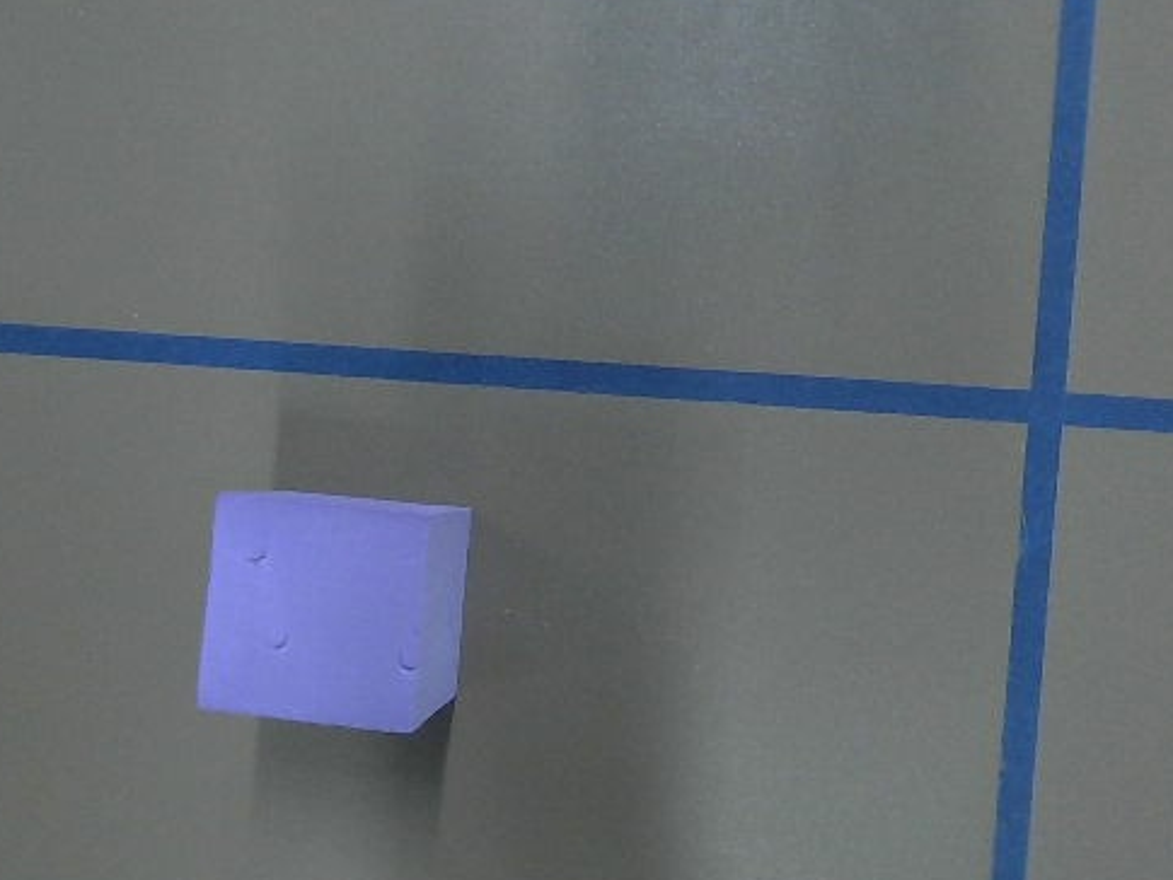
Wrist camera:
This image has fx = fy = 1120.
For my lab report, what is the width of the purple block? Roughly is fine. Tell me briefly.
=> 8 cm
